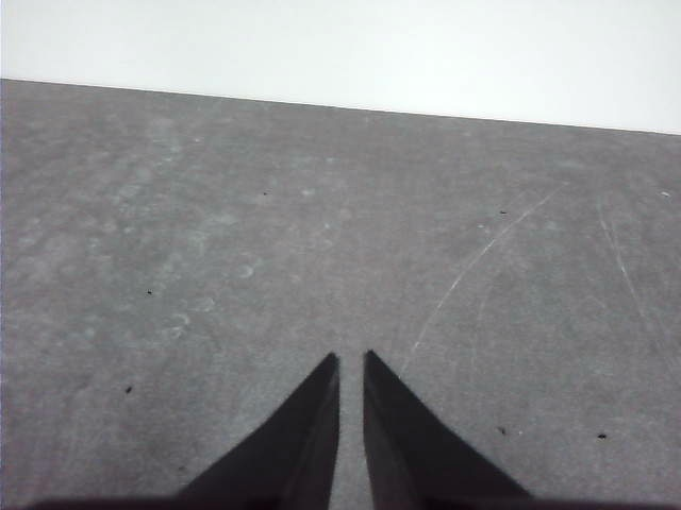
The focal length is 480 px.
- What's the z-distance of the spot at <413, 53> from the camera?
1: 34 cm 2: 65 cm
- 2: 65 cm
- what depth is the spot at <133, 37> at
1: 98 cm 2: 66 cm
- 2: 66 cm
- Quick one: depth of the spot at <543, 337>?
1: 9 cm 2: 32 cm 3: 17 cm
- 2: 32 cm
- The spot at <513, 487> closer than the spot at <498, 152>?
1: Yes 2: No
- 1: Yes
